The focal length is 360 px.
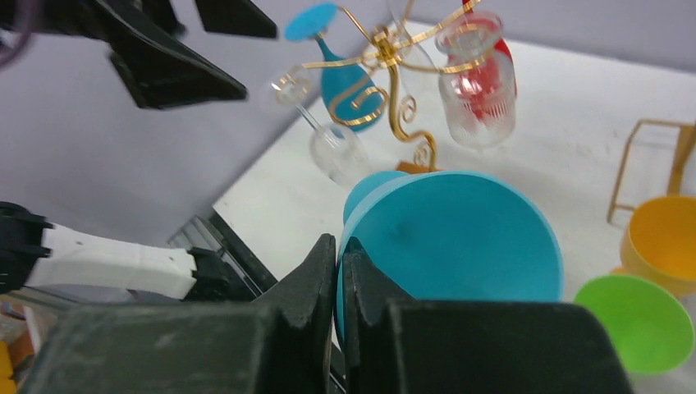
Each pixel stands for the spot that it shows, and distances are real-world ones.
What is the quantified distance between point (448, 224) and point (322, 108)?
2.538 feet

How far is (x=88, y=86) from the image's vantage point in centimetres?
60.8

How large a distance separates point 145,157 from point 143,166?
0.020 m

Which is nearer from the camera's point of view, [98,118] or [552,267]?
[552,267]

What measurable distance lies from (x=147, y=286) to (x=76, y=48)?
0.408 m

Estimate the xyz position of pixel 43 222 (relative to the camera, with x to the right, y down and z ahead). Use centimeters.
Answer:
(-37.1, 3.2, 43.2)

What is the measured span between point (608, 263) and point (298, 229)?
51.1 centimetres

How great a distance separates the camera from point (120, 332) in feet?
0.104

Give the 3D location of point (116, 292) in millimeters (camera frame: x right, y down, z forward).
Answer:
(-501, 211, 773)

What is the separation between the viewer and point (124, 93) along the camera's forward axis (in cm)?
64.7

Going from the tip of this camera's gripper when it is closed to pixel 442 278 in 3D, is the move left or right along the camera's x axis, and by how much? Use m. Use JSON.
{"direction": "right", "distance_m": 0.050}

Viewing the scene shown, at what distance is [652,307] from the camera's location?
0.316m

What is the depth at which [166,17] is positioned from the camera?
1.026 ft

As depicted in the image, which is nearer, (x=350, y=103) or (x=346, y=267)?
(x=346, y=267)

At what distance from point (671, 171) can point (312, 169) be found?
600mm

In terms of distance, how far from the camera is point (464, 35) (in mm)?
306

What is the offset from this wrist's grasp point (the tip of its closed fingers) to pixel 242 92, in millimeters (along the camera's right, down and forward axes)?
(-78, -100, 131)

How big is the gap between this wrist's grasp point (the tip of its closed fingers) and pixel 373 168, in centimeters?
57.9

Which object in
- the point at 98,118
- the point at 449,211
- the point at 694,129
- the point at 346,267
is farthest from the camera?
the point at 98,118

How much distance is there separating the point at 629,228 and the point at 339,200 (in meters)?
0.470

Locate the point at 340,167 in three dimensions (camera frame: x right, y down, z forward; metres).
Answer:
(-0.007, -0.039, 0.473)

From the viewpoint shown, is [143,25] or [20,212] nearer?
[143,25]

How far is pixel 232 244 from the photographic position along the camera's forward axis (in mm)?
776

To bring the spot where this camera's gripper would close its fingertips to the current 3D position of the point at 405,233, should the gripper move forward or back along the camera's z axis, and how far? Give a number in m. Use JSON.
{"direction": "forward", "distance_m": 0.024}

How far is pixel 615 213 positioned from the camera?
1.644 ft

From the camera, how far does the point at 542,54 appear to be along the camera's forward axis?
0.709 metres

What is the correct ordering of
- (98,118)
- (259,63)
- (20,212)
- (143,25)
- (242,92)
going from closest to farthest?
1. (143,25)
2. (242,92)
3. (20,212)
4. (98,118)
5. (259,63)
